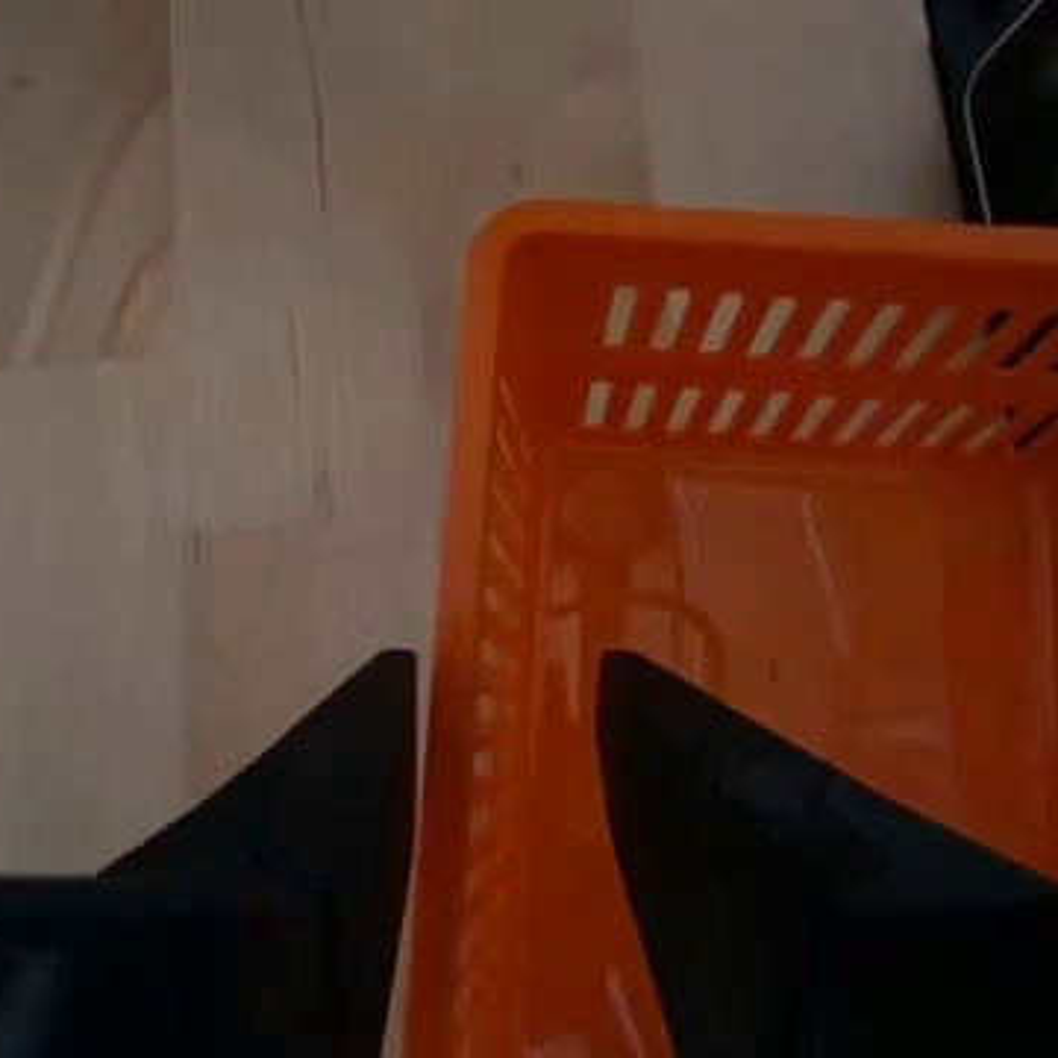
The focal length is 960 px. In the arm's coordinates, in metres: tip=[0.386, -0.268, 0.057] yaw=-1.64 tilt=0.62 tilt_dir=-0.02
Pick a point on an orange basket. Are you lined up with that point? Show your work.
Orange basket: pixel (912, 471)
Going straight down, the gripper lands at: (504, 734)
Gap right in the image: about 0.072 m
Gap up in the image: about 0.045 m
Image right, in the arm's axes = (cos(yaw), sin(yaw)) = (cos(-1.64), sin(-1.64)) = (-0.069, -0.998)
Image up, in the arm's axes = (-sin(yaw), cos(yaw)) = (0.998, -0.069)
Move = gap right * image right + gap up * image up = 0.072 * (-0.069, -0.998) + 0.045 * (0.998, -0.069) = (0.040, -0.075) m
New position = tip + move = (0.386, -0.268) + (0.040, -0.075) = (0.426, -0.343) m
Distance to move = sqrt(0.040^2 + (-0.075)^2) = 0.085 m
Lined up (within 0.02 m)? 0.085 >= 0.02, so no
